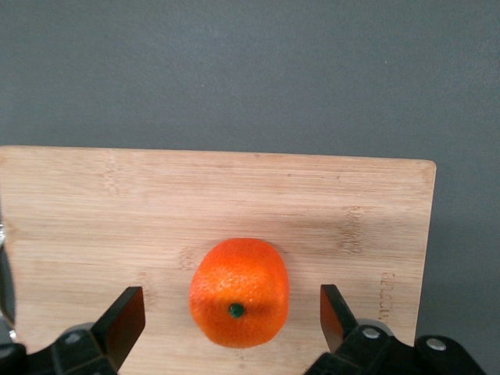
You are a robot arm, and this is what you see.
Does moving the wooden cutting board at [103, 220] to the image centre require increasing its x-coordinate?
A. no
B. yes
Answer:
B
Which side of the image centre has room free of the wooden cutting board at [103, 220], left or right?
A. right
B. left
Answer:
A
